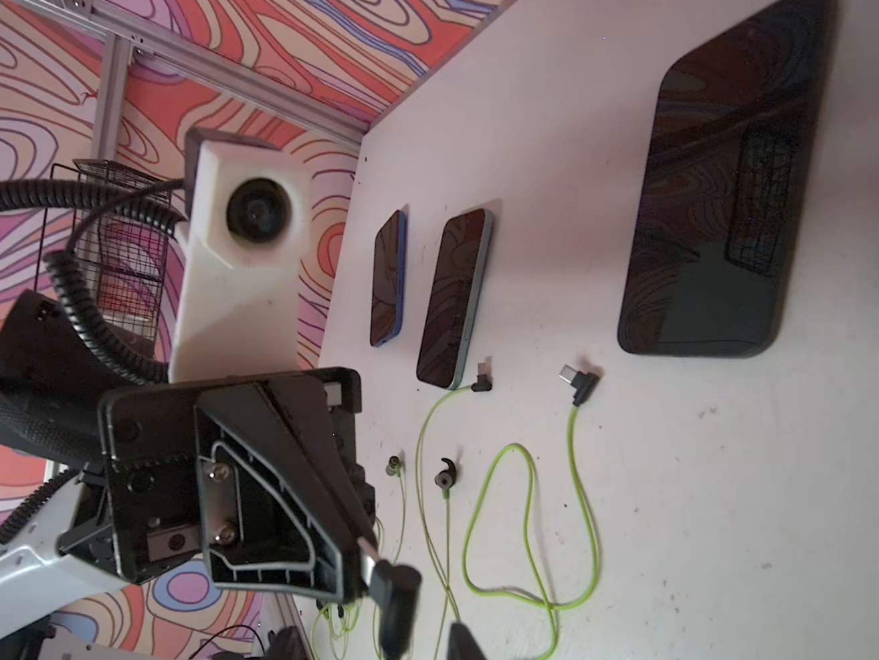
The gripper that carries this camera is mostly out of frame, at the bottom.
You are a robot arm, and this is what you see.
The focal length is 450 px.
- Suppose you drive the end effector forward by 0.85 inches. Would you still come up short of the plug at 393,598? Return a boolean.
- false
